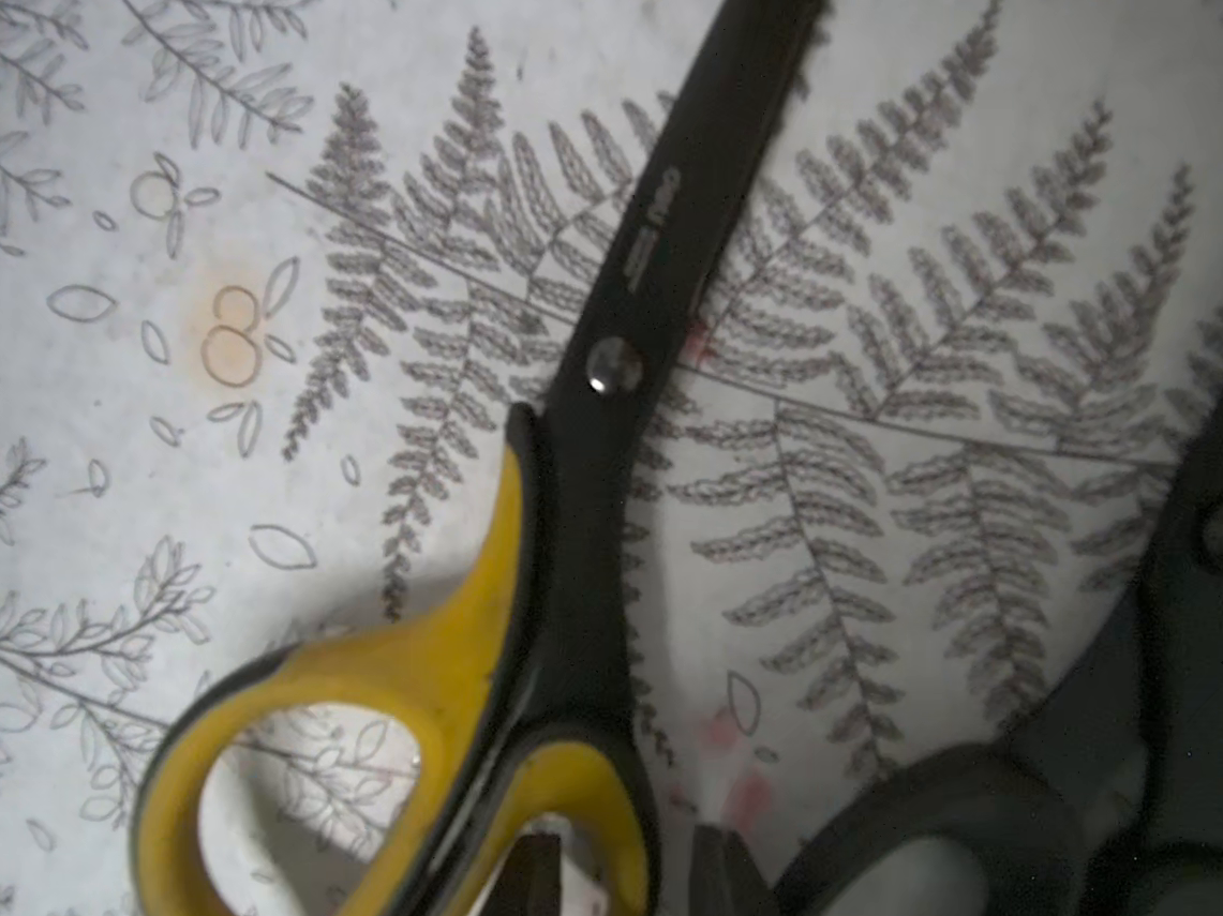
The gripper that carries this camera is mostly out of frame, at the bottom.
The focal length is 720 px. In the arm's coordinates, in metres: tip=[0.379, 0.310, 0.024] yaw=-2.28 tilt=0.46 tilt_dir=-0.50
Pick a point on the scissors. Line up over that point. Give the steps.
Scissors: pixel (502, 677)
Where the gripper would land: (629, 868)
Error right in the picture ~ -0.016 m
Error up in the picture ~ 0.025 m
Picture right, in the arm's axes = (cos(yaw), sin(yaw)) = (cos(-2.28), sin(-2.28)) = (-0.651, -0.759)
Picture up, in the arm's axes = (-sin(yaw), cos(yaw)) = (0.759, -0.651)
Move = error right * picture right + error up * picture up = -0.016 * (-0.651, -0.759) + 0.025 * (0.759, -0.651) = (0.029, -0.004) m
New position = tip + move = (0.379, 0.310) + (0.029, -0.004) = (0.408, 0.306) m
Length of the move = sqrt(0.029**2 + (-0.004)**2) = 0.029 m
Already lined up (within 0.02 m)? 0.029 >= 0.02, so no
